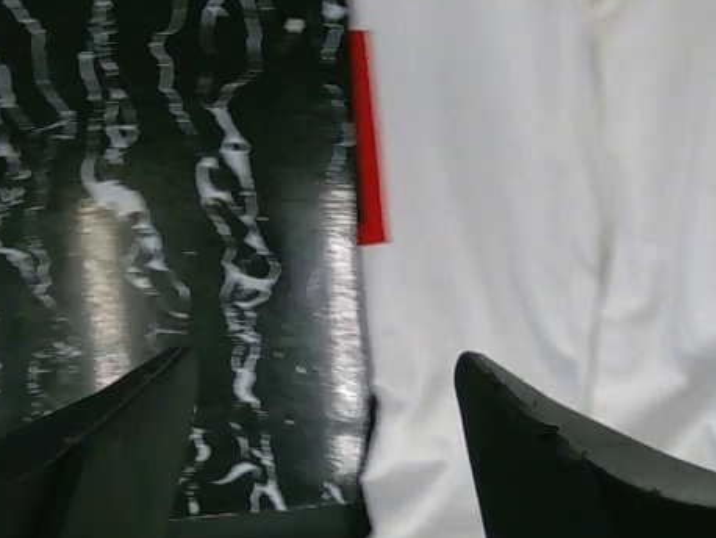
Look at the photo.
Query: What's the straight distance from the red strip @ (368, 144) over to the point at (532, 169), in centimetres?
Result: 8.9 cm
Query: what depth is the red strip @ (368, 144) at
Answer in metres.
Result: It's 0.314 m away.
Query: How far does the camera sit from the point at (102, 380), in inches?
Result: Looks like 12.1 in.
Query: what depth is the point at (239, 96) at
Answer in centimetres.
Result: Looks like 30.1 cm.
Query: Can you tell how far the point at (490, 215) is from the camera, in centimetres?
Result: It's about 32.8 cm away.
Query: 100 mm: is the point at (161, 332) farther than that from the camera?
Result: Yes
